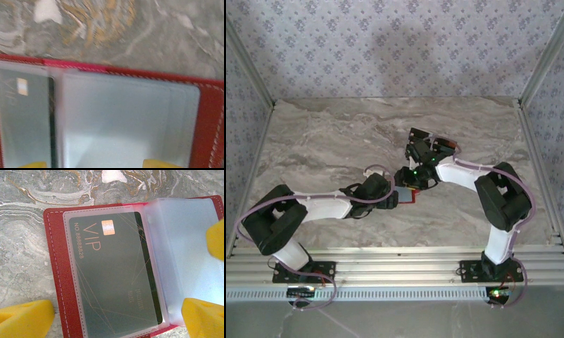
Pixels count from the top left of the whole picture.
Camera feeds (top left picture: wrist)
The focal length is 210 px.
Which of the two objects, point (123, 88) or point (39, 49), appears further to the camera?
point (39, 49)

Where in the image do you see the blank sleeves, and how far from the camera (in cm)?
(123, 129), 11.1 cm

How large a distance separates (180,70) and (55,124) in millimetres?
82

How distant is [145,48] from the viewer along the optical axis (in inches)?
3.93

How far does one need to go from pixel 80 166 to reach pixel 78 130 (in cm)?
2.5

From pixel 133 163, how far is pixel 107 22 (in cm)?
7.7

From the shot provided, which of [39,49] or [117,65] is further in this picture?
[39,49]

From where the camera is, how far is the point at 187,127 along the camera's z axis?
0.098 metres

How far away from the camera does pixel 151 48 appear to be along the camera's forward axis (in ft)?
0.324

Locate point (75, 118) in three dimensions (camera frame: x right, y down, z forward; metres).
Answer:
(-0.022, 0.021, 0.121)

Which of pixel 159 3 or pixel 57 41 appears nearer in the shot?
pixel 159 3

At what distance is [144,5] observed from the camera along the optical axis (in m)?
0.096

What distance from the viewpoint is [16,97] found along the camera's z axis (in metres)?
0.140

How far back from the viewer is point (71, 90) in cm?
11.8

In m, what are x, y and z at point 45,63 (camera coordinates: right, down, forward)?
(-0.042, -0.013, 0.126)

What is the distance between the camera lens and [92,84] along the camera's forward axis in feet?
0.367

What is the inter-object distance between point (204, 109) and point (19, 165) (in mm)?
144

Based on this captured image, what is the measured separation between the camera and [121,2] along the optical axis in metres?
0.100
